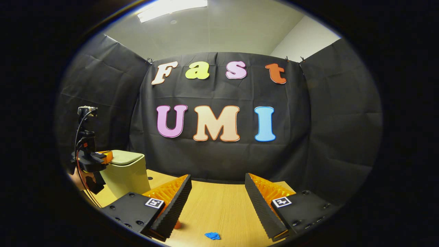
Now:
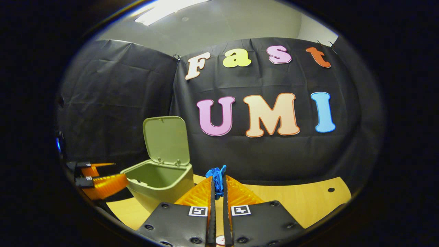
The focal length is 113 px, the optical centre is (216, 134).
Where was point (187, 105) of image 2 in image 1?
[148, 108]
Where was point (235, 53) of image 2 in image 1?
[198, 65]
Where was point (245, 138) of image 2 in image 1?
[193, 141]
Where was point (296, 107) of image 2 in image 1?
[238, 118]
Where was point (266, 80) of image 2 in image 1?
[217, 93]
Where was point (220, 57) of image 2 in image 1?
[185, 67]
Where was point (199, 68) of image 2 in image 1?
[164, 75]
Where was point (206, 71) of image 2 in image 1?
[170, 79]
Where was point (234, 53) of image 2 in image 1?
[197, 66]
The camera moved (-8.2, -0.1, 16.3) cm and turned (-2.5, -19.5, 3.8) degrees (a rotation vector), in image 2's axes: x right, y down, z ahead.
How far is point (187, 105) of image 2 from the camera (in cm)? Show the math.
Same point in image 1: (148, 108)
Lens distortion: too large to triangulate
Depth by eye ≈ 105.5 cm
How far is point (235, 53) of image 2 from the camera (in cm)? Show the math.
Same point in image 1: (198, 65)
Lens distortion: too large to triangulate
Depth by eye ≈ 80.6 cm
